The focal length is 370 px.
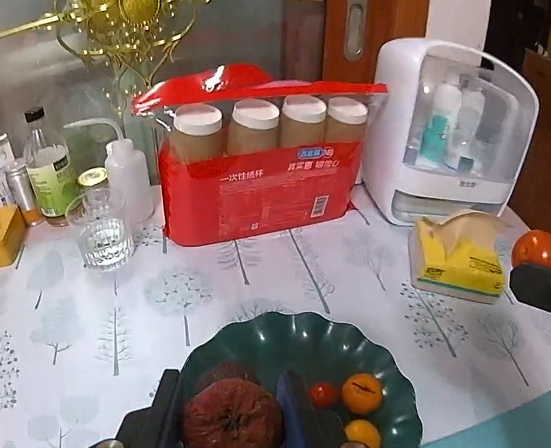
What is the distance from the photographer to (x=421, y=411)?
1.075 feet

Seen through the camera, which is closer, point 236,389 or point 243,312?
point 236,389

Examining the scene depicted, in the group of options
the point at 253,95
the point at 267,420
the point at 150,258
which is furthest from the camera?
the point at 150,258

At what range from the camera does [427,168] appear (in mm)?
504

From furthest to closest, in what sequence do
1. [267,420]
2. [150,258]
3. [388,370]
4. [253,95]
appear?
[150,258]
[253,95]
[388,370]
[267,420]

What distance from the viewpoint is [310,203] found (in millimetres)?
526

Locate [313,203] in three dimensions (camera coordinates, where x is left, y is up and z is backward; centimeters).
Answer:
(-5.4, 3.0, -52.8)

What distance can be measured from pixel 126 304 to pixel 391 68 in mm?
482

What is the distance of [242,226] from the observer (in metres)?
0.504

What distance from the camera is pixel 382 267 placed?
1.634 feet

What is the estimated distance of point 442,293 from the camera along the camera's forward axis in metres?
0.464

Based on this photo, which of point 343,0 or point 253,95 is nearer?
point 253,95

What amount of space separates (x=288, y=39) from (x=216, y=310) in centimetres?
47.3

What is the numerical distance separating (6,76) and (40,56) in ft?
0.224

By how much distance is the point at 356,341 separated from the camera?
370mm

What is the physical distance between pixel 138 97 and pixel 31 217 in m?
0.314

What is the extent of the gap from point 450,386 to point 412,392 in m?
0.074

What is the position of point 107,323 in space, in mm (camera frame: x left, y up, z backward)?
(197, -113, -386)

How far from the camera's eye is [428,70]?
525 millimetres

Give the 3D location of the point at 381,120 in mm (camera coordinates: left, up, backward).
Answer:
(-162, 159, -528)

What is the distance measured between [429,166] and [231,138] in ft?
0.963

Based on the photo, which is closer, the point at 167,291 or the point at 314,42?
the point at 167,291

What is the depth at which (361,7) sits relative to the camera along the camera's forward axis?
21.47 inches
